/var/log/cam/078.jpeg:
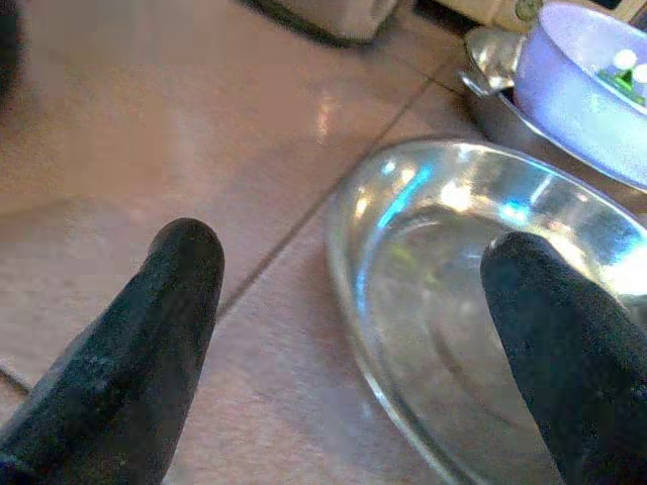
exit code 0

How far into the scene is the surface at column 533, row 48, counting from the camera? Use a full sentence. The camera is separated from the surface at column 533, row 48 by 9 inches.
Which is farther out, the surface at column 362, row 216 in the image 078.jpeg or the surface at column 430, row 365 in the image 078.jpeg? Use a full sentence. Between the surface at column 362, row 216 in the image 078.jpeg and the surface at column 430, row 365 in the image 078.jpeg, the object deeper in the scene is the surface at column 362, row 216 in the image 078.jpeg.
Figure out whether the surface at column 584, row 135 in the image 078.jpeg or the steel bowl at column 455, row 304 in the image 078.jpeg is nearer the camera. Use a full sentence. Depth-wise, of the steel bowl at column 455, row 304 in the image 078.jpeg and the surface at column 584, row 135 in the image 078.jpeg, the nearer is the steel bowl at column 455, row 304 in the image 078.jpeg.
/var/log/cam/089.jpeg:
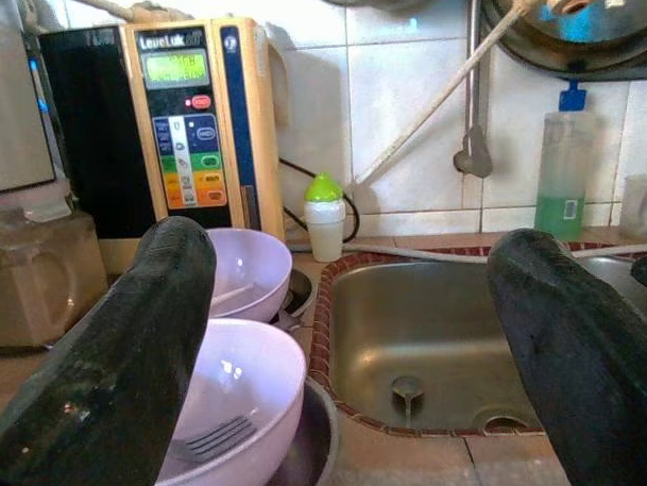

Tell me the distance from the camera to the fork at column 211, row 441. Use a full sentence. The estimated depth of the fork at column 211, row 441 from the camera is 10 inches.
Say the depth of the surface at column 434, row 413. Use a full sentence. The surface at column 434, row 413 appears at a camera distance of 20 inches.
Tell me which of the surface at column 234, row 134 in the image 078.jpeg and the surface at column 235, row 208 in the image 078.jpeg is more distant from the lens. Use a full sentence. Out of the surface at column 234, row 134 in the image 078.jpeg and the surface at column 235, row 208 in the image 078.jpeg, the one further from the camera is the surface at column 234, row 134 in the image 078.jpeg.
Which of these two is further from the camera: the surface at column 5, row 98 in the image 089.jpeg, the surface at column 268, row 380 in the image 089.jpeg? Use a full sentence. Of the two, the surface at column 5, row 98 in the image 089.jpeg and the surface at column 268, row 380 in the image 089.jpeg, the farther is the surface at column 5, row 98 in the image 089.jpeg.
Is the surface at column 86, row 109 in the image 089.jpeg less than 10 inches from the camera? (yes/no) No
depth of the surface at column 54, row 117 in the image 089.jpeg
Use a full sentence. Relative to the camera, the surface at column 54, row 117 in the image 089.jpeg sits at a depth of 18 inches.
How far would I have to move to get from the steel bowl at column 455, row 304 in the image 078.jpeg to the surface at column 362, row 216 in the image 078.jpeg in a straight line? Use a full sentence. The straight-line distance between the steel bowl at column 455, row 304 in the image 078.jpeg and the surface at column 362, row 216 in the image 078.jpeg is 2 inches.
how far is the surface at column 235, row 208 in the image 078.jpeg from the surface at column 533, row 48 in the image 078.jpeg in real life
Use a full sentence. Measured in 3D, the distance from the surface at column 533, row 48 in the image 078.jpeg to the surface at column 235, row 208 in the image 078.jpeg is 7 inches.
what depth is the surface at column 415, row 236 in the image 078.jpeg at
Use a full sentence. Measured from the camera, the surface at column 415, row 236 in the image 078.jpeg is 7 inches away.
